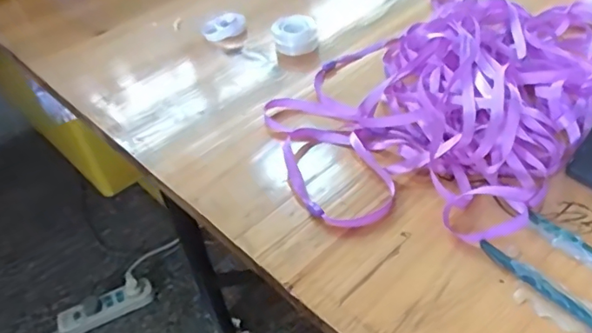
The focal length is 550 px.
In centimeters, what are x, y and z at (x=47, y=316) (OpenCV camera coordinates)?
(-52.7, 32.3, 126.2)

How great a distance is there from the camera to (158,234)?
138.4cm

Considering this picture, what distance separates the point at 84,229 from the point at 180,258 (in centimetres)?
26.8

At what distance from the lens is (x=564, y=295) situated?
0.344 metres

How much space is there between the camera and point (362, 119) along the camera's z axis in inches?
19.02

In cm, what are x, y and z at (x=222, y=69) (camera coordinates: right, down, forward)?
(-8.0, -10.9, 62.4)

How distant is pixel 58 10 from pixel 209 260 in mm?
693

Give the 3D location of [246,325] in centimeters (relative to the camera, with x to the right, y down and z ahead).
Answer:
(-9.8, 32.9, 116.4)

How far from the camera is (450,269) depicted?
37.7 centimetres

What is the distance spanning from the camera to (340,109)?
52.5cm

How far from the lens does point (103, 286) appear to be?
1261 mm

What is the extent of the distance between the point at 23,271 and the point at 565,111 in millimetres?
1274

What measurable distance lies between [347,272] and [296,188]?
0.284 ft

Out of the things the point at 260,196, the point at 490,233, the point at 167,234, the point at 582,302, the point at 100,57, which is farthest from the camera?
the point at 167,234

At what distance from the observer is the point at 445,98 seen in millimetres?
451

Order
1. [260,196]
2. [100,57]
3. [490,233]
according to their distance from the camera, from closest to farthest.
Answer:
[490,233], [260,196], [100,57]

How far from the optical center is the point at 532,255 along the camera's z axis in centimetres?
37.5

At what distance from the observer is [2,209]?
145.4 centimetres

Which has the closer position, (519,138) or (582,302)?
(582,302)

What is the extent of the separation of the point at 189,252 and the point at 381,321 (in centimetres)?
102.1

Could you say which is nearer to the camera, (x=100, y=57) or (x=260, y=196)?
(x=260, y=196)

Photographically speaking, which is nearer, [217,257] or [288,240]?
[288,240]

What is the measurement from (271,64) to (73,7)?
0.291 m
